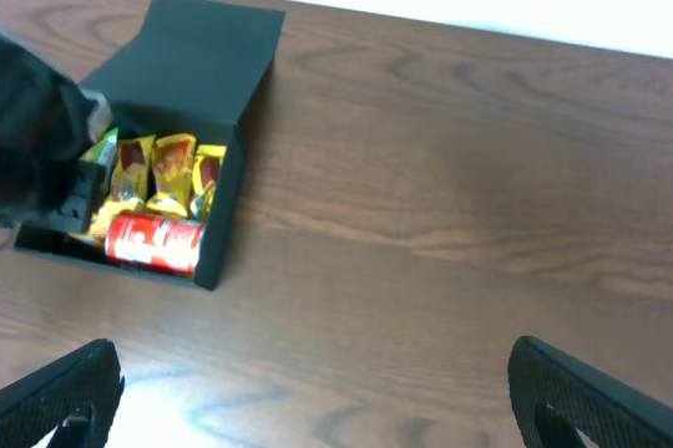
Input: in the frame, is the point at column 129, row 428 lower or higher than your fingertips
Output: In the frame, the point at column 129, row 428 appears lower than the fingertips.
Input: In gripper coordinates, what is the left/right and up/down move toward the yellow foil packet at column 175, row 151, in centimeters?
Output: In the gripper's own frame, pointing the fingers straight at the yellow foil packet at column 175, row 151 calls for a shift of 16.2 cm to the left and 5.3 cm down.
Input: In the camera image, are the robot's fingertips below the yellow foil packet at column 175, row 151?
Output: Yes.
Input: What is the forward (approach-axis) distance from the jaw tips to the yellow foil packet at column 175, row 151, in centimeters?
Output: Projected onto the approach axis, the distance from the fingertips to the yellow foil packet at column 175, row 151 comes to 40.3 cm.
